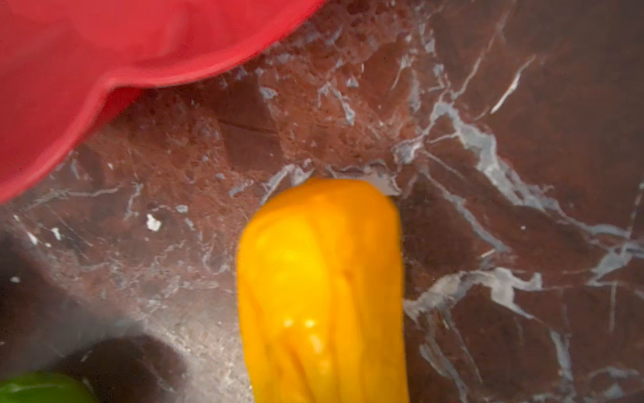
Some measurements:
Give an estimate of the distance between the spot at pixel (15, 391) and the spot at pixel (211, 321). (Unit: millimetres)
56mm
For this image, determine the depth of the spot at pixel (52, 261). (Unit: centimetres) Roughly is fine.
14cm
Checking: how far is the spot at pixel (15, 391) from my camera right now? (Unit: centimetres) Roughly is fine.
10cm
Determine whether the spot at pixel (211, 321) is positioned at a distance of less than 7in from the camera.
yes
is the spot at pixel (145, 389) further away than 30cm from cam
no
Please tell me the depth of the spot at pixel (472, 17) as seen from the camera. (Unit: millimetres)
109mm
